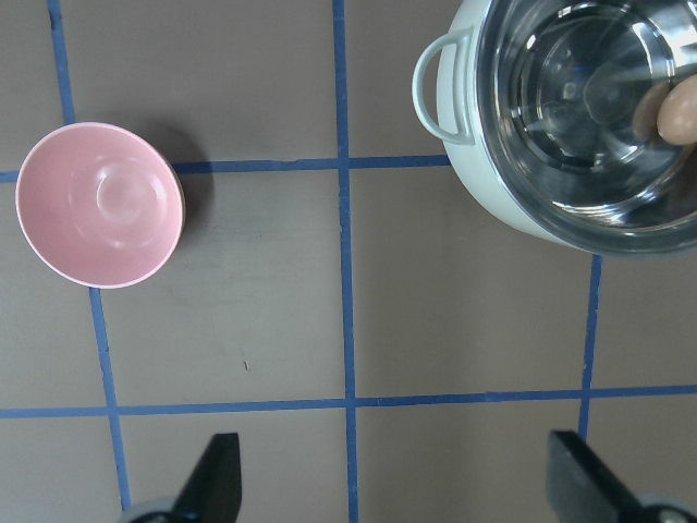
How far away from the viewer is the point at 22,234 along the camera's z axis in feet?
1.532

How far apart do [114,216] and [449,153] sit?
11.82 inches

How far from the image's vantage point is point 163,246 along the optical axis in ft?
1.415

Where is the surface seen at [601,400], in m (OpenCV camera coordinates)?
(0.253, 0.143, 0.513)

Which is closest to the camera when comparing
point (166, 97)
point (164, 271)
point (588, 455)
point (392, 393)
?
point (588, 455)

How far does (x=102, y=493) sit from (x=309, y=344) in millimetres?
276

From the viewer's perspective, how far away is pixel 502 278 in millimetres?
483

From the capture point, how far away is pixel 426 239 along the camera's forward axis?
1.553 ft

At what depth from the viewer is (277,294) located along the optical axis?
483 mm

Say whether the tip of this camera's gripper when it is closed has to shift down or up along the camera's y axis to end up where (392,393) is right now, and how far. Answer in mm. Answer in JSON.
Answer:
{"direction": "down", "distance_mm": 76}

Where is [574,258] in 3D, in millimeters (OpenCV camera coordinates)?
(211, -2, 479)

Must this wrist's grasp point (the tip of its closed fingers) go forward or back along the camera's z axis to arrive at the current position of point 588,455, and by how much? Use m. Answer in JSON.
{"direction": "back", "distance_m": 0.033}

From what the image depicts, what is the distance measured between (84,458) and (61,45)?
1.314 feet

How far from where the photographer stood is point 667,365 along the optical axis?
0.505 metres

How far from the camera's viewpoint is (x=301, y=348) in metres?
0.496

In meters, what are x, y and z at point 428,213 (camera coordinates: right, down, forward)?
(0.070, -0.044, 0.468)

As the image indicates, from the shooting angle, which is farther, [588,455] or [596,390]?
[596,390]

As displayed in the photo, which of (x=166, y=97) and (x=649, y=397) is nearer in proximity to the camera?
(x=166, y=97)

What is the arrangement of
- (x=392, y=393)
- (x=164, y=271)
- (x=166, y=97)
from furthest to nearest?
(x=392, y=393) → (x=164, y=271) → (x=166, y=97)

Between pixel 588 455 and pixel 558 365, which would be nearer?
pixel 588 455

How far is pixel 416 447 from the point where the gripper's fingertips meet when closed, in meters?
0.389

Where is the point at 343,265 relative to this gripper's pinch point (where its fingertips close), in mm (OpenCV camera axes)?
(-21, -54, 317)

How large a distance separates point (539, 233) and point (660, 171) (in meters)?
0.127

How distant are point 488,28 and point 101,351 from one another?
17.44 inches

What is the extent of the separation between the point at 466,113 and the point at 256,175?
0.676ft

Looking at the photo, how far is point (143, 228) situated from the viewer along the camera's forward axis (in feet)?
1.495

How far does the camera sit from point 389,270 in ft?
1.573
